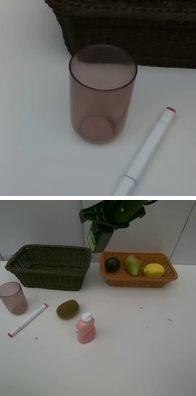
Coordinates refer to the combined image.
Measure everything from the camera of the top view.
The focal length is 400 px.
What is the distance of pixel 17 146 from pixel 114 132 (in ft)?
0.378

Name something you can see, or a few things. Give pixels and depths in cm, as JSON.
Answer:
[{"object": "cup", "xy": [102, 95], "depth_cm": 40.1}]

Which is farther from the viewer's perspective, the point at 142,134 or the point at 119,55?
the point at 142,134

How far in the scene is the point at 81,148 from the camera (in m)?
0.471

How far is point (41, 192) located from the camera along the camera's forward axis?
0.428m

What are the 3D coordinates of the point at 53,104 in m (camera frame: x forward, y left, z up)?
(0.515, 0.057, -0.008)

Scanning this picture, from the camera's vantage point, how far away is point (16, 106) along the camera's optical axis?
50.7 cm

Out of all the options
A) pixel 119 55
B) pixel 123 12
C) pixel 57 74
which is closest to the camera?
pixel 119 55

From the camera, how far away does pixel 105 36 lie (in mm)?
528

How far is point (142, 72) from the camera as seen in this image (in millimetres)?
570

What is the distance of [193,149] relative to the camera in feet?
1.576

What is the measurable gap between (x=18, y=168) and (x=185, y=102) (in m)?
0.235

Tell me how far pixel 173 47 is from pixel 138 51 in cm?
4.7

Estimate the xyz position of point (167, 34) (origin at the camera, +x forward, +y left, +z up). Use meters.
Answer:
(0.520, -0.088, 0.082)

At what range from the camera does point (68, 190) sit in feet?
1.419

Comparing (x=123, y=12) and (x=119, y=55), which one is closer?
(x=119, y=55)

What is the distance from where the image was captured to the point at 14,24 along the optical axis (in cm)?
62.1

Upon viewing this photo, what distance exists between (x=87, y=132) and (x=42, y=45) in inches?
7.43
